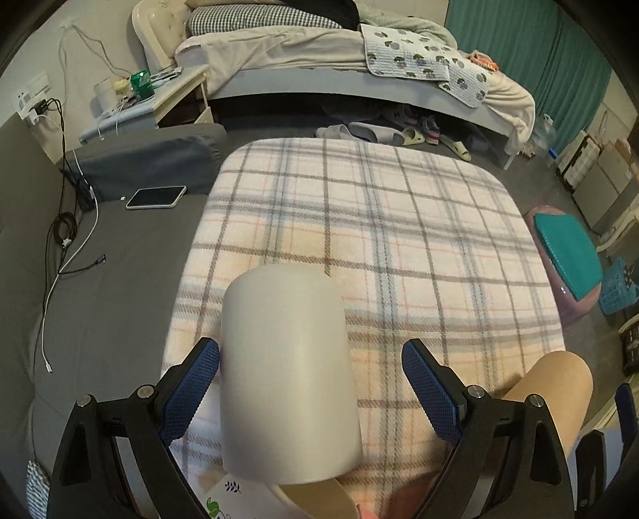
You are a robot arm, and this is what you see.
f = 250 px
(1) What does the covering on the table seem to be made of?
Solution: It seems to be made of fabric.
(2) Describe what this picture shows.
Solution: A gripper with dark blue pads is near a smooth white rounded object over a plaid-covered table, with a grey sofa holding a phone and cables on the left, and a bed with shoes under it and a teal curtain in the background.
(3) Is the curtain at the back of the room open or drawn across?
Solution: The curtain is hanging down and drawn across.
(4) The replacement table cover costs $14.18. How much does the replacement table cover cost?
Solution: $14.18
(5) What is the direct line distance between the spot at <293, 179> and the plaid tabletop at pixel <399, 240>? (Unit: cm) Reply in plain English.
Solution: Somewhere around 12 cm.
